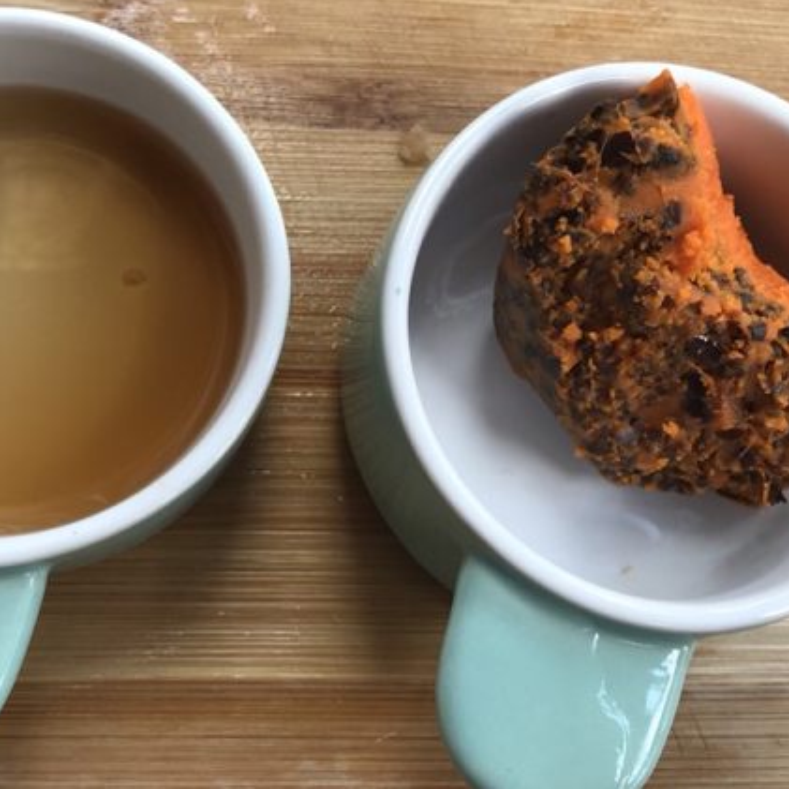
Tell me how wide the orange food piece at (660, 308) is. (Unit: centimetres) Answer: I'd say 5cm.
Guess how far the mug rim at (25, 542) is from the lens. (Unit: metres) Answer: Around 0.30m.
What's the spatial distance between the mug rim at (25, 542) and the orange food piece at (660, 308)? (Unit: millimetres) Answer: 116mm
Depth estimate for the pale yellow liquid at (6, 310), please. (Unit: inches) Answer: It's 13in away.
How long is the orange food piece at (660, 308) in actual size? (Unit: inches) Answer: Probably 3in.
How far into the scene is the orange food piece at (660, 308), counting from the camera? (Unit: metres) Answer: Maybe 0.32m.
